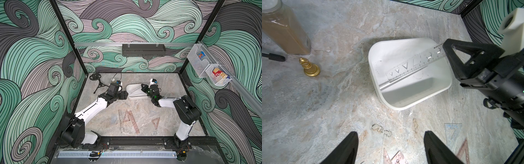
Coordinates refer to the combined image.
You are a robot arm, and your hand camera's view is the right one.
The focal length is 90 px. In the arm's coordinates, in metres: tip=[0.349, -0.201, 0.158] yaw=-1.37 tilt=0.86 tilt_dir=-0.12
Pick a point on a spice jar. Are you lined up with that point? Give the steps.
Spice jar: at (287, 31)
Spot straight below the gripper: (370, 125)
Error right in the image ≈ -0.158 m
Error up in the image ≈ 0.144 m
Image right, in the arm's axes = (cos(yaw), sin(yaw)) = (cos(-1.37), sin(-1.37)) = (0.199, -0.980)
Image up, in the arm's axes = (-sin(yaw), cos(yaw)) = (0.980, 0.199)
Move = error right × image right + error up × image up = -0.158 × (0.199, -0.980) + 0.144 × (0.980, 0.199) = (0.110, 0.183) m
Goal = tip + move = (0.349, -0.201) + (0.110, 0.183) = (0.459, -0.018) m
Length of the move = √(0.110² + 0.183²) = 0.214 m
Lined up (within 0.02 m)? 0.214 ≥ 0.02, so no
